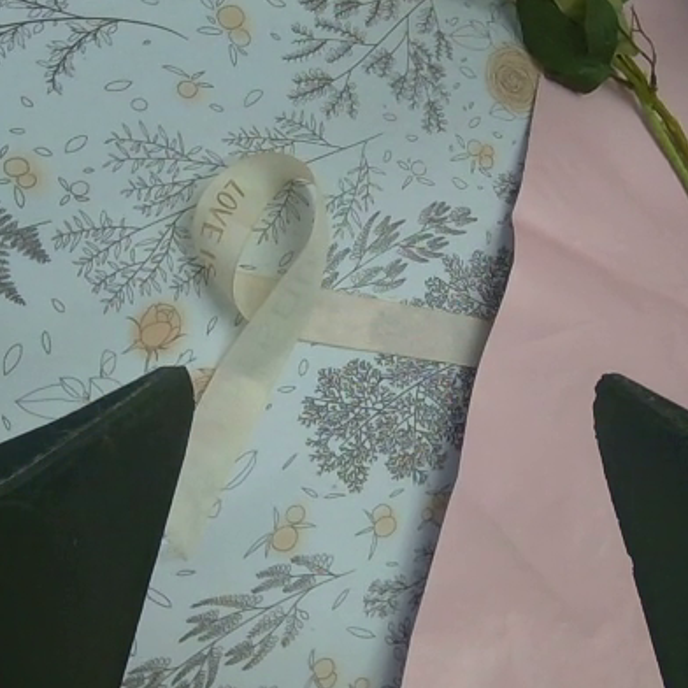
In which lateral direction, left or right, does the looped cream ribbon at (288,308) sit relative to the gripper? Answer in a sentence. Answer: To line up with the looped cream ribbon at (288,308), the gripper must shift left.
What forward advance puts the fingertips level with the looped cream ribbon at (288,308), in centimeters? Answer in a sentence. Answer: Along the tool axis, the looped cream ribbon at (288,308) sits beyond the tool tip by 10.9 cm.
